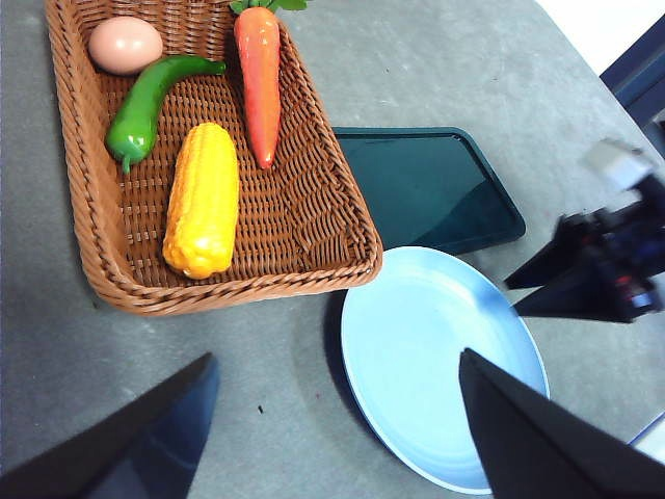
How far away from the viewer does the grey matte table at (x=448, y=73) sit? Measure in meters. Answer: 0.689
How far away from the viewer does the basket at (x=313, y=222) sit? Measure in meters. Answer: 0.387
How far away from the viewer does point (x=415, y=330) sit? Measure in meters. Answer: 0.408
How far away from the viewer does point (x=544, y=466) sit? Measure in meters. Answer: 0.080
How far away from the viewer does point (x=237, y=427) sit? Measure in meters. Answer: 0.307
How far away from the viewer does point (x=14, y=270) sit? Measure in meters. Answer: 0.297
